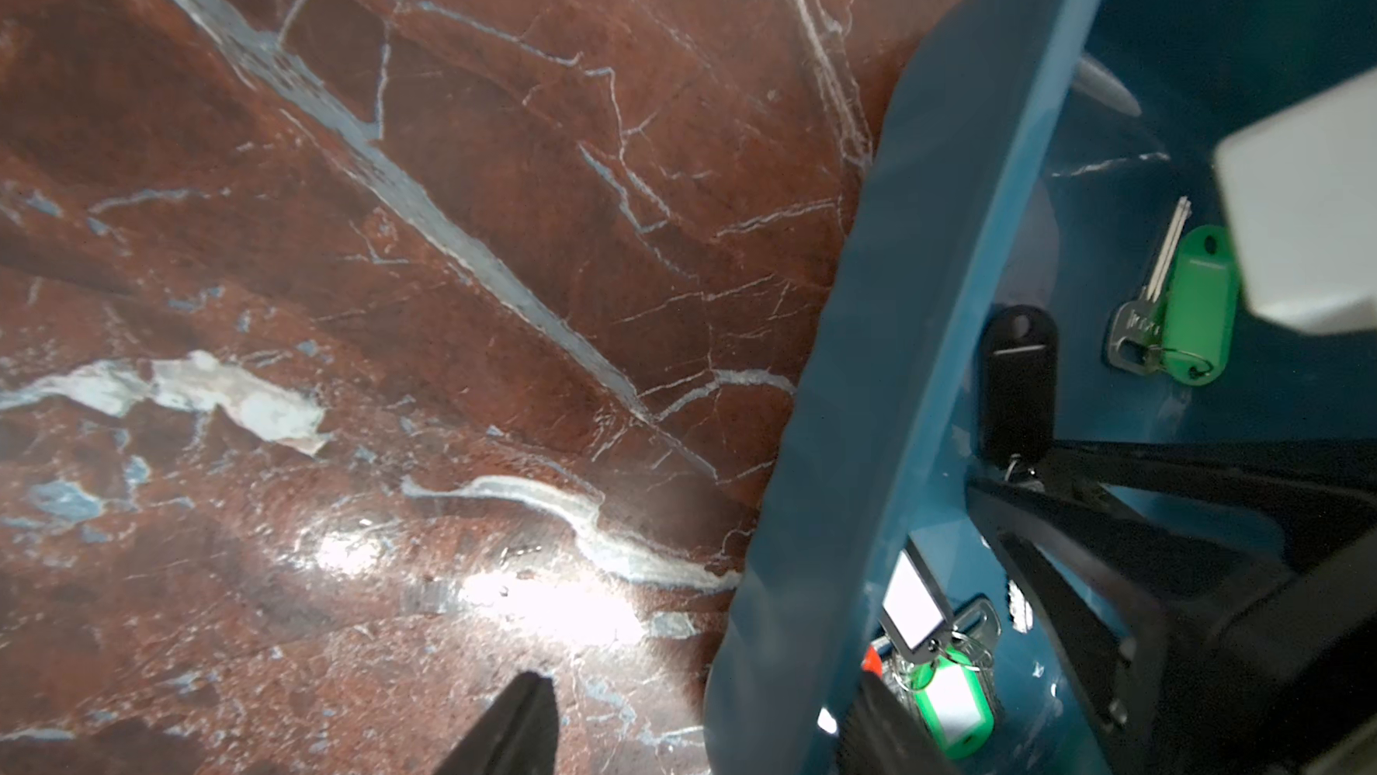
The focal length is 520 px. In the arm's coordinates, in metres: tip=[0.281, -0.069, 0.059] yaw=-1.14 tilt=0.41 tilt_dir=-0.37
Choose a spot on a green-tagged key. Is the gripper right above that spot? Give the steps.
Green-tagged key: pixel (1201, 294)
Spot straight below the gripper: (640, 567)
Gap right in the image ≈ 0.180 m
Gap up in the image ≈ 0.067 m
Image right, in the arm's axes = (cos(yaw), sin(yaw)) = (cos(-1.14), sin(-1.14)) = (0.418, -0.909)
Image up, in the arm's axes = (-sin(yaw), cos(yaw)) = (0.909, 0.418)
Move = gap right × image right + gap up × image up = 0.180 × (0.418, -0.909) + 0.067 × (0.909, 0.418) = (0.136, -0.136) m
New position = tip + move = (0.281, -0.069) + (0.136, -0.136) = (0.417, -0.205) m
Distance to move = √(0.136² + (-0.136)²) = 0.192 m
Lined up (within 0.02 m)? 0.192 ≥ 0.02, so no
